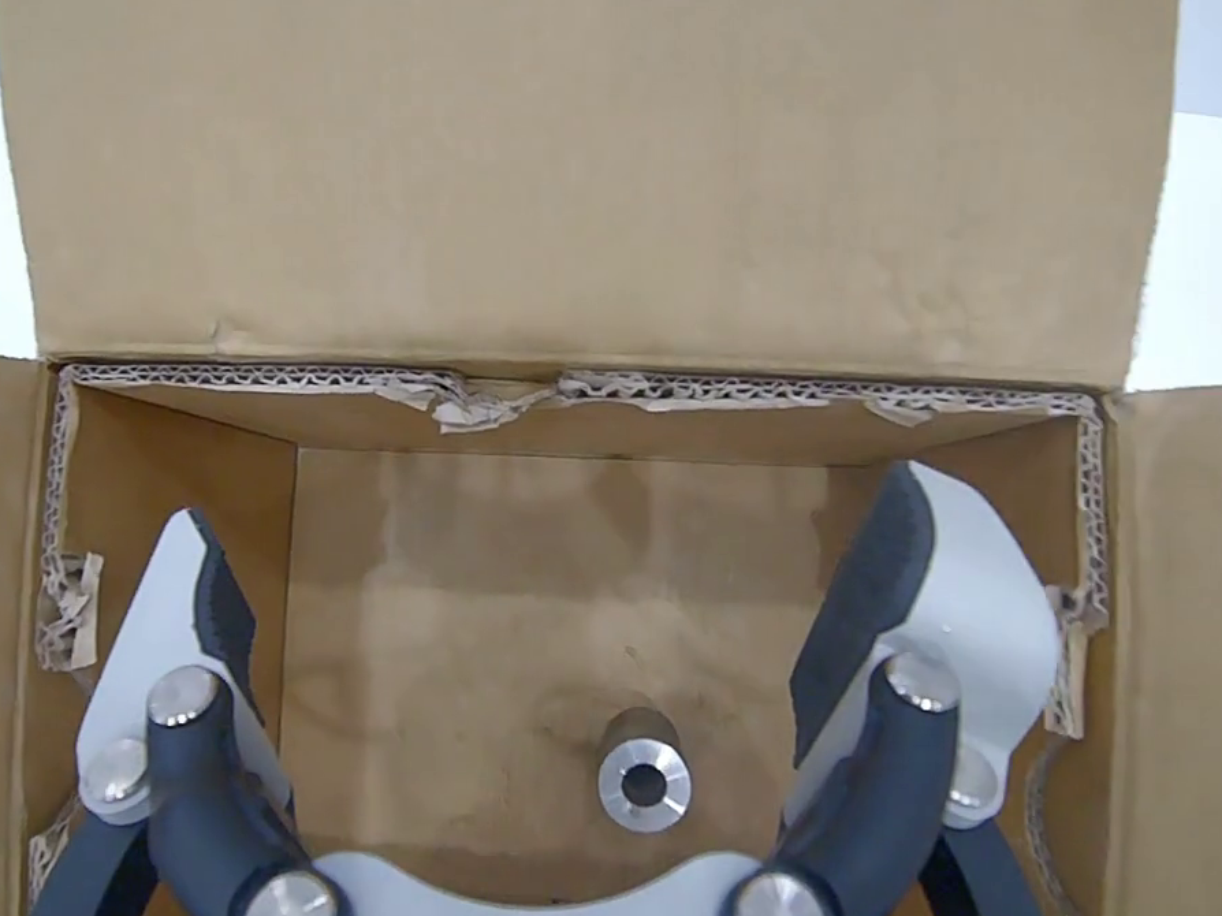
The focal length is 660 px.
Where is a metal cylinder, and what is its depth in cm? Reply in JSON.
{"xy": [644, 773], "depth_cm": 29.1}
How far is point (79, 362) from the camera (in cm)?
19.8
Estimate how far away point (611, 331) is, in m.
0.17
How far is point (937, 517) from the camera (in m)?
0.09
